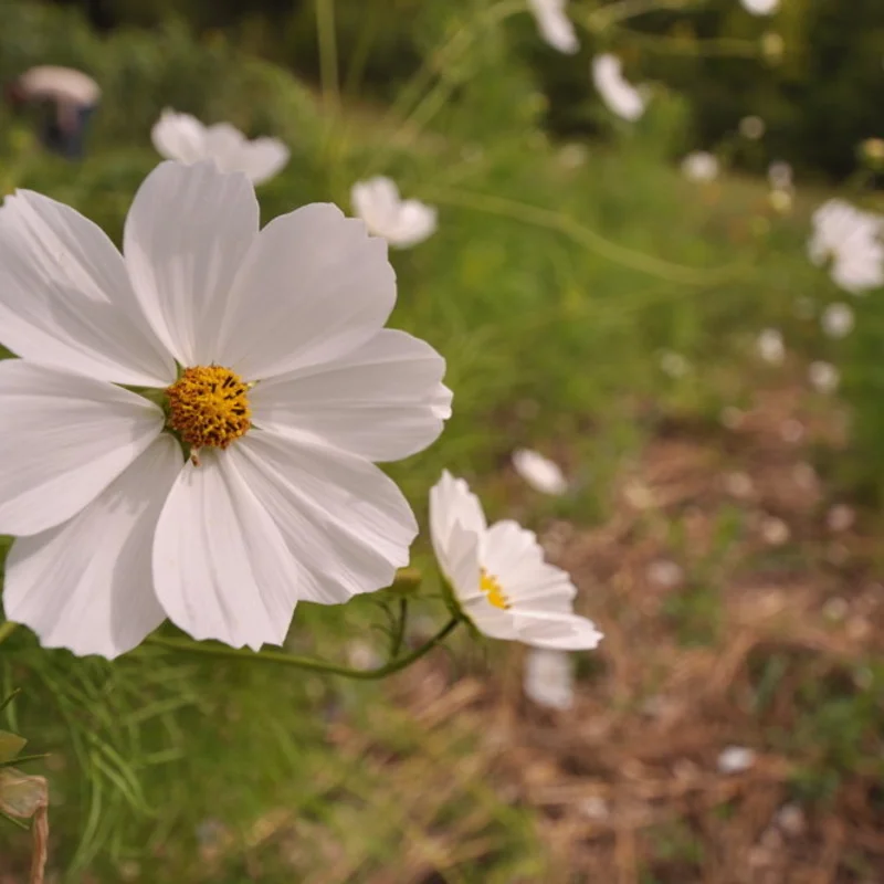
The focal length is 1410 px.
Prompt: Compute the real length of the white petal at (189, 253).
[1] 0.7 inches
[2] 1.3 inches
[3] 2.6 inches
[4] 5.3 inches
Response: [2] 1.3 inches

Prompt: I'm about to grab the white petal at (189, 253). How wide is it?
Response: 0.8 inches

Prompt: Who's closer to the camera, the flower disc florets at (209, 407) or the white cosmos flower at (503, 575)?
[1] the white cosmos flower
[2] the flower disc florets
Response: [2] the flower disc florets

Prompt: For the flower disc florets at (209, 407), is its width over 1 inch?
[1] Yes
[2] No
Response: [2] No

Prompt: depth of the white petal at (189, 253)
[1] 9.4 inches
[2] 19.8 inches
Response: [1] 9.4 inches

